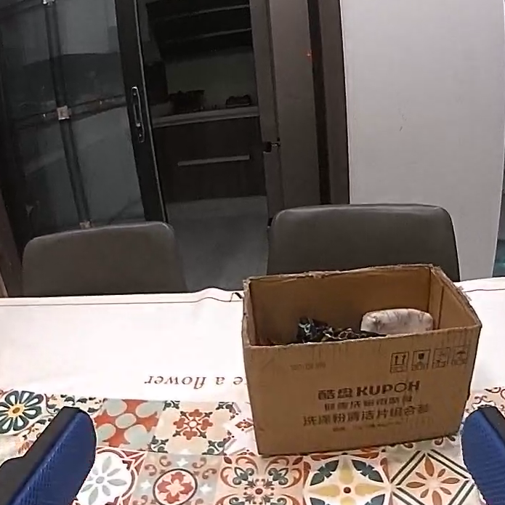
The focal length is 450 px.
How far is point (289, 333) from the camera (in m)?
0.56
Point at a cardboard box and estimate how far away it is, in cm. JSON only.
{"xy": [374, 391], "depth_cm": 42.3}
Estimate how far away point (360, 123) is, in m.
1.44
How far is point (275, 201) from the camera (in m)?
1.87
